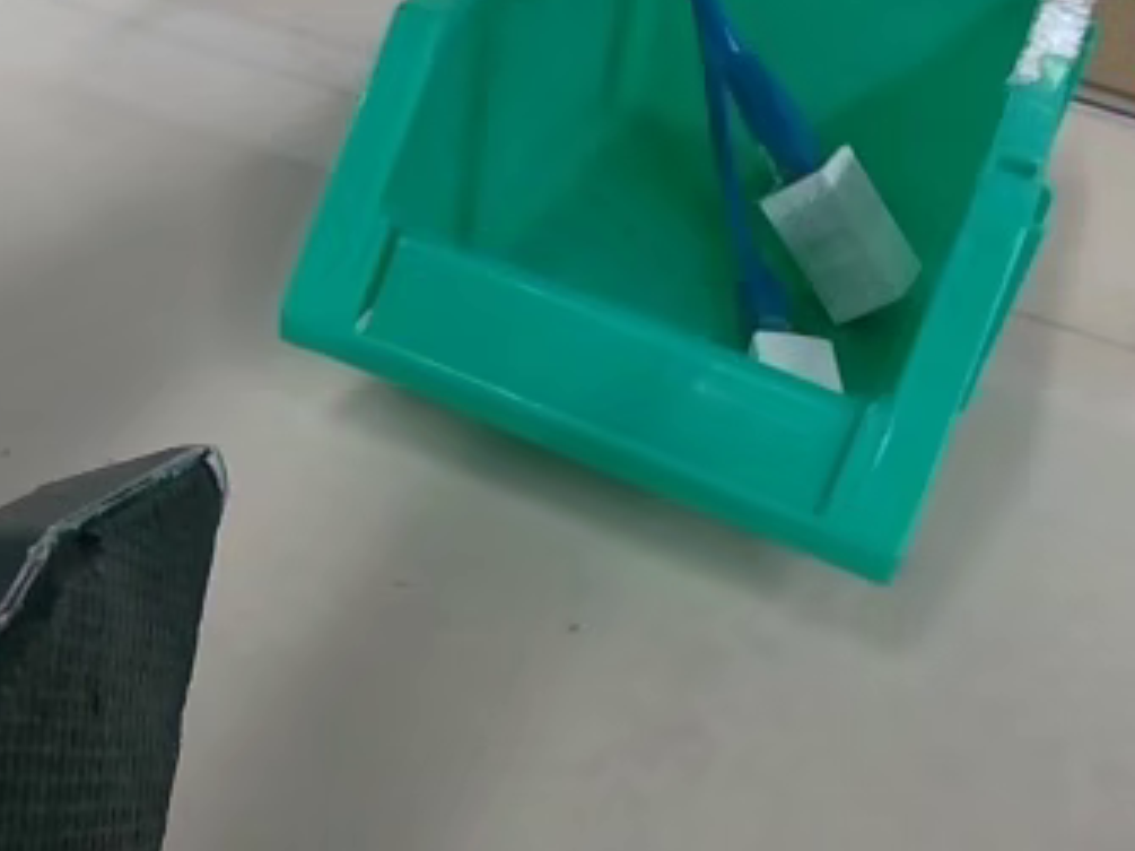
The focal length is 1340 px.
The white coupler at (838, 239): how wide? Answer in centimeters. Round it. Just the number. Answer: 2
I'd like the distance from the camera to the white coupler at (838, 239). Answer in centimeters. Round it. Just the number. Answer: 29
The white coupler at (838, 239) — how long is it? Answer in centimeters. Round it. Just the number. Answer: 3
